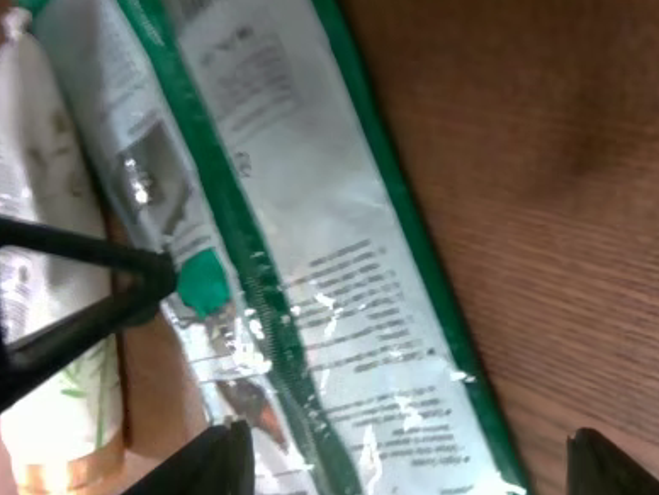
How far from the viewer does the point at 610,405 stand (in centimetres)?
13.9

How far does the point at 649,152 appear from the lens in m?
0.120

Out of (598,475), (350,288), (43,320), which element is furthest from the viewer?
(43,320)

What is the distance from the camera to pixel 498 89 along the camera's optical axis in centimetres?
13.8

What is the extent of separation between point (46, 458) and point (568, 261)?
0.793 feet

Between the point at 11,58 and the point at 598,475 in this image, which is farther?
the point at 11,58

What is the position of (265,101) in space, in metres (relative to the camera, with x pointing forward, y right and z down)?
(0.167, -0.018, -0.043)

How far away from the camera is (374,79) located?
0.520 feet

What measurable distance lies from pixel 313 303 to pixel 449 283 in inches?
1.71

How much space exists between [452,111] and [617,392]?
87mm

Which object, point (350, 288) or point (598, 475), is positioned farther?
point (350, 288)

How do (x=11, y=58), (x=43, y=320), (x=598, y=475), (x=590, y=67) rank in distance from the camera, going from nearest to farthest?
(x=598, y=475), (x=590, y=67), (x=11, y=58), (x=43, y=320)

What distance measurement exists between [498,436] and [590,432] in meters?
0.074

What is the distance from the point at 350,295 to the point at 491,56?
0.077 m

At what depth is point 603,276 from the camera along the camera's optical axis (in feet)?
0.434

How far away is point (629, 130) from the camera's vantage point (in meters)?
0.121

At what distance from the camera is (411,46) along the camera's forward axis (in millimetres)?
149

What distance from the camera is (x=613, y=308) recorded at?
0.133 meters

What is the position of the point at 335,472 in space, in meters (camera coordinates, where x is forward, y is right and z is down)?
(0.186, 0.003, 0.076)

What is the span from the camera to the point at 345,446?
7.16 inches

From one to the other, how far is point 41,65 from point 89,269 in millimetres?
79

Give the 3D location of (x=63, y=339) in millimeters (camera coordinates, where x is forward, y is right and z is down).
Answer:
(198, -89, 31)

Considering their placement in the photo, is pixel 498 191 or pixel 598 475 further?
pixel 498 191
